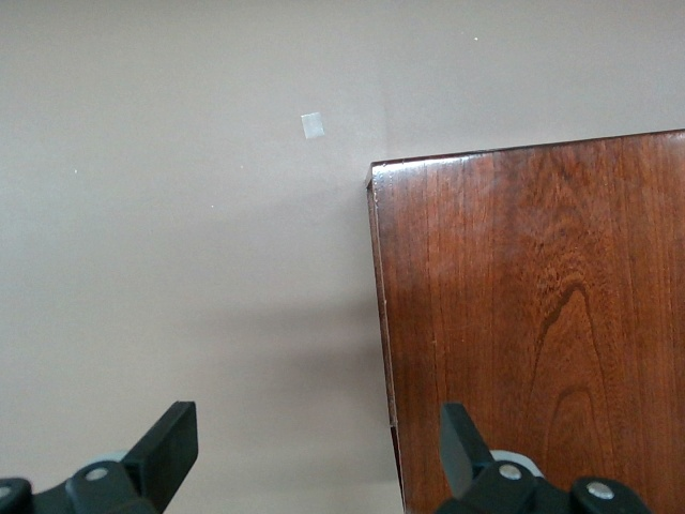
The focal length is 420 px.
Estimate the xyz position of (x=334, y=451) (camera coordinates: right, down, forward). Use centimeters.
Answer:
(-1.6, 26.6, 58.0)

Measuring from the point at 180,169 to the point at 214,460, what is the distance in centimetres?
40.5

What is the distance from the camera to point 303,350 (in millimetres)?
563

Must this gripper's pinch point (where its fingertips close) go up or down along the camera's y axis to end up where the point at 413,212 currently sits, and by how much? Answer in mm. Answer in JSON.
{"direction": "up", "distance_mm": 101}

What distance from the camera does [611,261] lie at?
1.098ft

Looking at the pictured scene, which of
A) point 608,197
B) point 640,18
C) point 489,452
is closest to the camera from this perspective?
point 489,452

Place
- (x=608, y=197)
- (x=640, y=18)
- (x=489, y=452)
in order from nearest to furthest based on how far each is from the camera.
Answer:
(x=489, y=452) → (x=608, y=197) → (x=640, y=18)

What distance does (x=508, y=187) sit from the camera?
32.8 centimetres

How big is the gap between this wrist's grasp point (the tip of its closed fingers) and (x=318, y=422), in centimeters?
44.2

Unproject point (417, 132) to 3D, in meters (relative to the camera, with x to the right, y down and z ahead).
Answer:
(0.092, -0.164, 0.526)

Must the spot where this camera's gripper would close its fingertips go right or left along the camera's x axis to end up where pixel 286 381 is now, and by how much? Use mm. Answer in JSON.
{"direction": "left", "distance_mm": 71}

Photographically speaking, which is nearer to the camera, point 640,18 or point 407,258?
point 407,258

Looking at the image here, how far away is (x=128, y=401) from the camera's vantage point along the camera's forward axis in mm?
574

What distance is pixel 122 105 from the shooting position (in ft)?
1.724

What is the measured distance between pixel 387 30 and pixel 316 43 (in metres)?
0.090

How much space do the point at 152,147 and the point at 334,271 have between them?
28.4cm

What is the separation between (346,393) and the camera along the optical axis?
1.868 feet

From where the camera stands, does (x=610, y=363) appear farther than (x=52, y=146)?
No

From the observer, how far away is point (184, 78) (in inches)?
20.50

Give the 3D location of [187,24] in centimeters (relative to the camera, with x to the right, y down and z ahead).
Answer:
(-19.7, -29.6, 51.3)

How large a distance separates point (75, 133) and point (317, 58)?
326 mm

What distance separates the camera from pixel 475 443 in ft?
0.395

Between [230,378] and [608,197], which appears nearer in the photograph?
[608,197]

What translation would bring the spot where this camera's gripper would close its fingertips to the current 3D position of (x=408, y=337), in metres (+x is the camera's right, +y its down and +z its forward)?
(0.062, 0.001, 0.180)

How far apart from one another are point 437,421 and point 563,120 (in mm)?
409

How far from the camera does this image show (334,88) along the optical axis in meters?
0.521

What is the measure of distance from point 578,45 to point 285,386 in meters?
0.579
